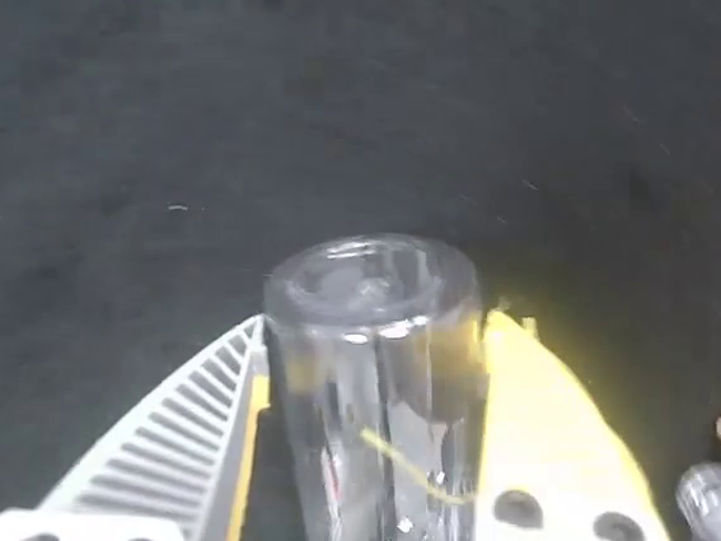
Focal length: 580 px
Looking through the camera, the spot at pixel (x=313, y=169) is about 0.162m away.
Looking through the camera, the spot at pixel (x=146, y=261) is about 0.155m away.
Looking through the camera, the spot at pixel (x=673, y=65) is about 0.179m away.
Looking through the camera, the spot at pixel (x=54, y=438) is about 0.153m away.
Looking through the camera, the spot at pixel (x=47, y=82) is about 0.149m away.
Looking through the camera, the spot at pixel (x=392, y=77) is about 0.165m away.
